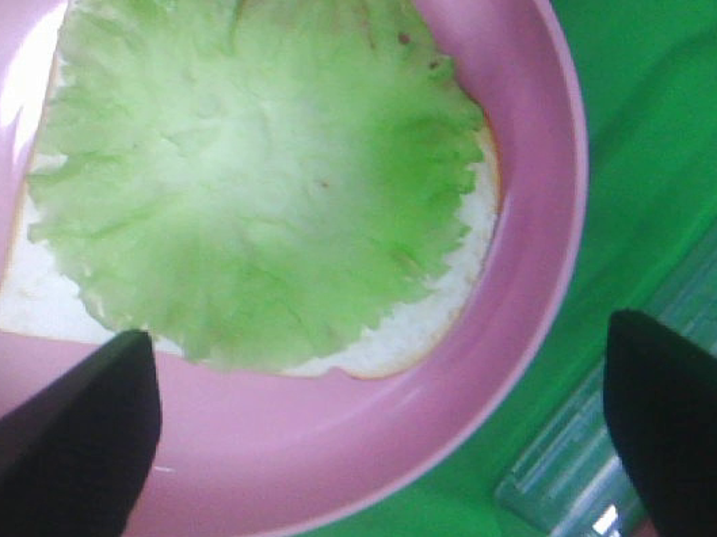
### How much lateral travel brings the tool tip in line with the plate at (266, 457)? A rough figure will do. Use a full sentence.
The off-center distance of the plate at (266, 457) from the gripper centerline is 3 centimeters left.

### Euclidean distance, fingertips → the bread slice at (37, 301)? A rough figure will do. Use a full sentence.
The straight-line distance between the gripper tips and the bread slice at (37, 301) is 11 centimeters.

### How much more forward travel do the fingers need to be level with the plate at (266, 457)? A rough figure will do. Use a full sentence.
In the gripper's forward direction, the gap from the tips to the plate at (266, 457) measures 8 centimeters.

